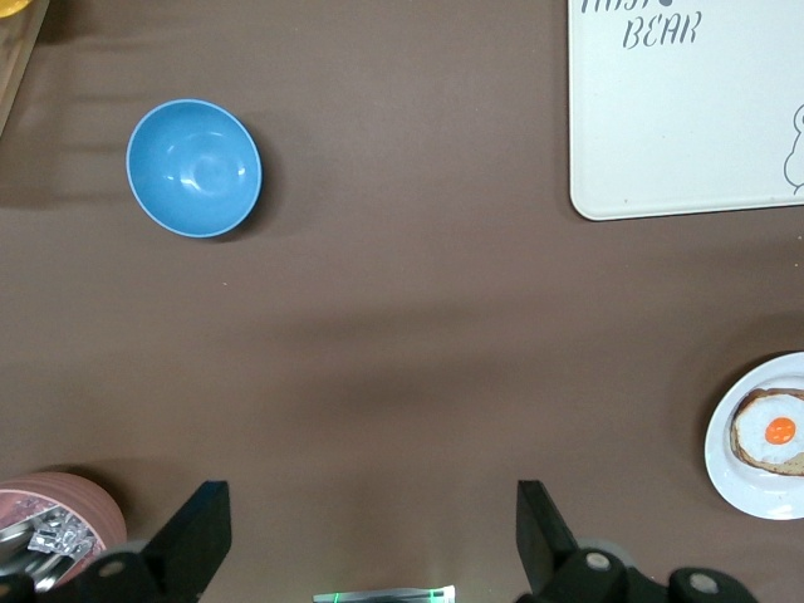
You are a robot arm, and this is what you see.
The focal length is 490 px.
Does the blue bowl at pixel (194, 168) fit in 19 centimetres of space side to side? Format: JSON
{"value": true}

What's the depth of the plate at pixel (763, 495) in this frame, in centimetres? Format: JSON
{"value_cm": 60.6}

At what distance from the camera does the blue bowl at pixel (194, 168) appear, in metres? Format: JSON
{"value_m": 0.522}

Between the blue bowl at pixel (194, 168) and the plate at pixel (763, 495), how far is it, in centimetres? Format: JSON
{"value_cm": 78.4}

